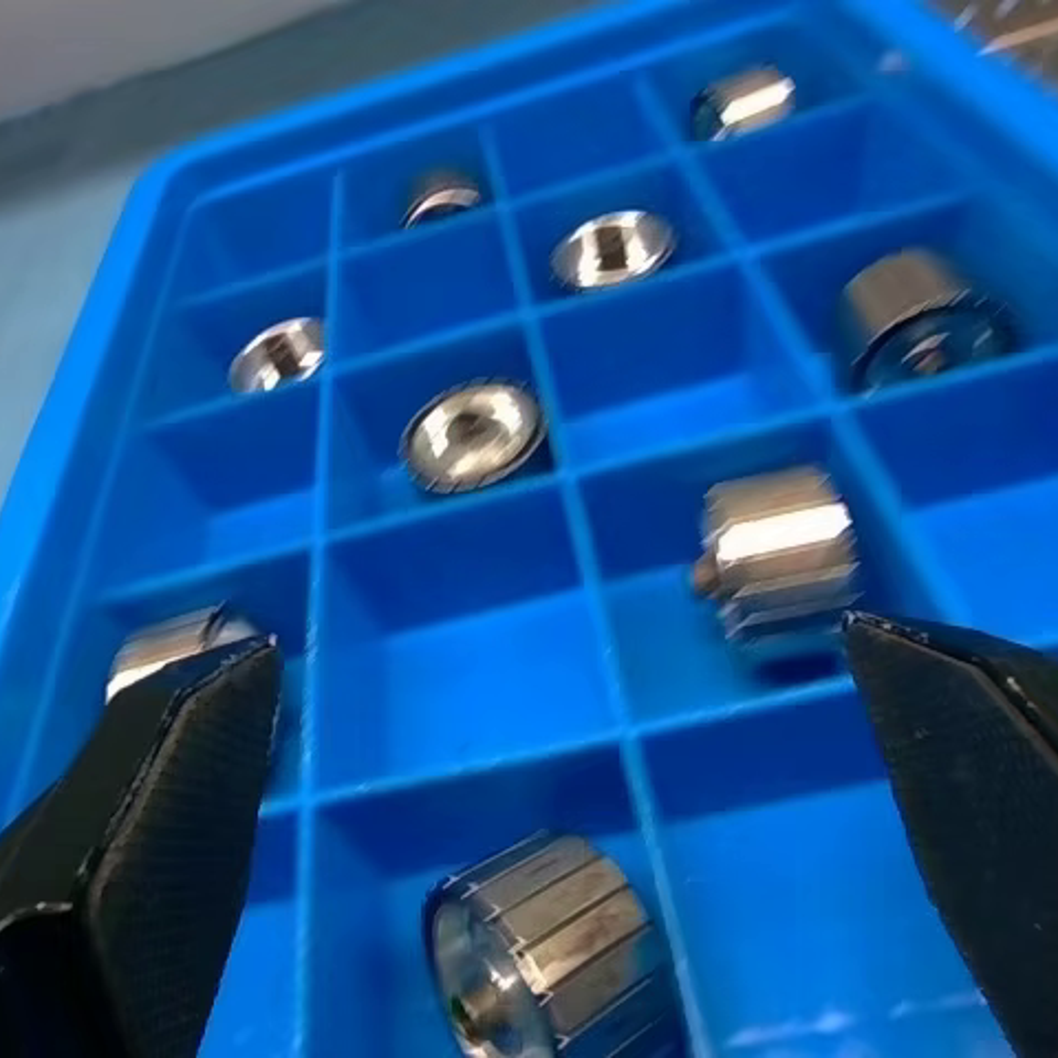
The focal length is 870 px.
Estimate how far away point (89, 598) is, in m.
0.174
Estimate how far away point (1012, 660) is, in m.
0.077
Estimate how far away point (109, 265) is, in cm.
23.9
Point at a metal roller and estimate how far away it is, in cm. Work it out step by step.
Position in the image: (779, 567)
Opposite edges: (759, 477), (791, 654)
Apparent size = sqrt((791 - 759)**2 + (654 - 477)**2) = 180 px
Actual size ~ 3.3 cm
Distance from the camera = focal length * actual size / apparent size = 870 * 3.3 / 180 = 15.9 cm
